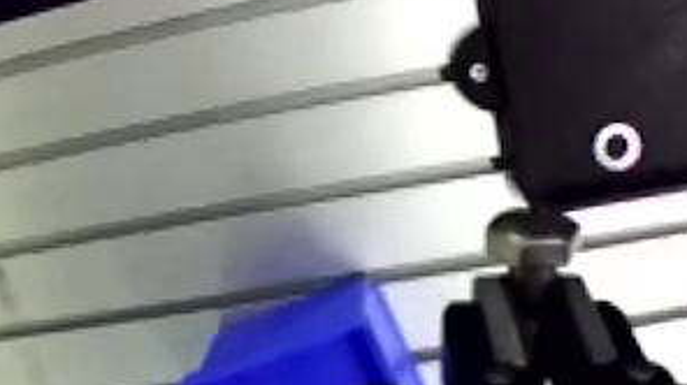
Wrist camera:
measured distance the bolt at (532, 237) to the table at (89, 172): 0.35 m
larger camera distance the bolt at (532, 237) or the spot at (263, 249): The spot at (263, 249)
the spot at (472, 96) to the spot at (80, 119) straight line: 0.21 m
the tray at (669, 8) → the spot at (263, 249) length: 0.25 m
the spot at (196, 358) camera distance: 0.49 m
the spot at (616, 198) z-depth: 0.44 m
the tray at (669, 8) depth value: 0.42 m
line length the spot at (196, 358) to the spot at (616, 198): 0.25 m
